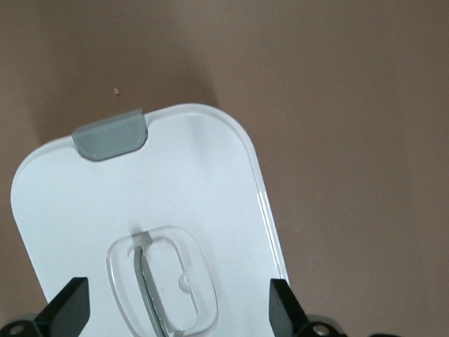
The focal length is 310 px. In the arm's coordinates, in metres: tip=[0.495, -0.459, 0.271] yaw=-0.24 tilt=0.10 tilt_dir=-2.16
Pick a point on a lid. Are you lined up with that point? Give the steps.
Lid: pixel (165, 222)
Where the gripper would land: (191, 222)
Error right in the image: about -0.025 m
Error up in the image: about 0.000 m
Image right, in the arm's axes = (cos(yaw), sin(yaw)) = (cos(-0.24), sin(-0.24)) = (0.971, -0.238)
Image up, in the arm's axes = (-sin(yaw), cos(yaw)) = (0.238, 0.971)
Move = error right * image right + error up * image up = -0.025 * (0.971, -0.238) + 0.000 * (0.238, 0.971) = (-0.024, 0.006) m
New position = tip + move = (0.495, -0.459) + (-0.024, 0.006) = (0.471, -0.453) m
Distance to move = sqrt((-0.024)^2 + 0.006^2) = 0.025 m
Lined up (within 0.02 m)? 0.025 >= 0.02, so no
